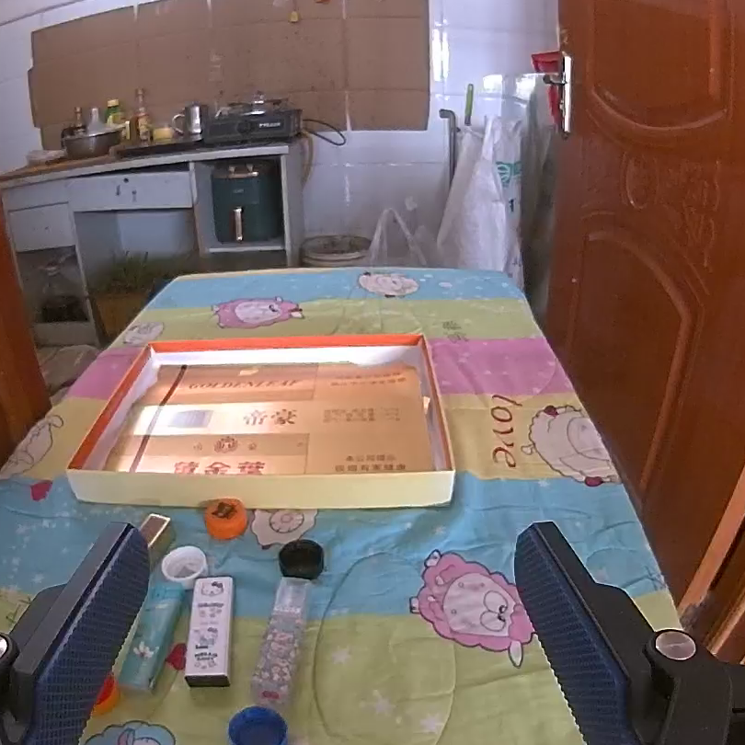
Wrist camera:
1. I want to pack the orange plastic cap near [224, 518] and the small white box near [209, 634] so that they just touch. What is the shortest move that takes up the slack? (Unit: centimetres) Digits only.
5
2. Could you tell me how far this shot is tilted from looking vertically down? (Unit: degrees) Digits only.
61
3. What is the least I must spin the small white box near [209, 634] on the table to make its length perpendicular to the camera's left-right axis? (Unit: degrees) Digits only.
10
